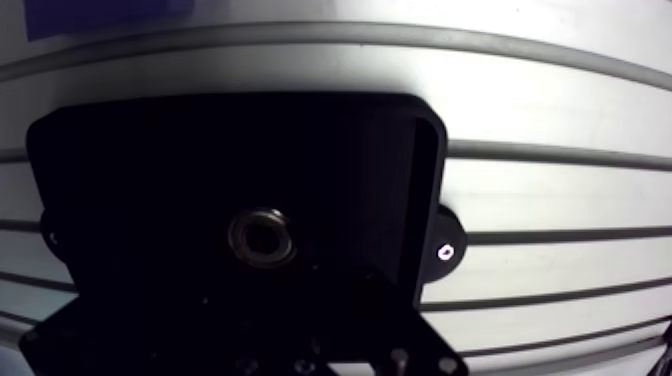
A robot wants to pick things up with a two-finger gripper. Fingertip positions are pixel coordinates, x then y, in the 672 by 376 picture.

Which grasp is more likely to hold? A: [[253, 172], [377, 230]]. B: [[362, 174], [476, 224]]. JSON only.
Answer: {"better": "B", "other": "misses"}

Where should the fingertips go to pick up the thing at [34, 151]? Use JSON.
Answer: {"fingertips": [[400, 172], [450, 176]]}

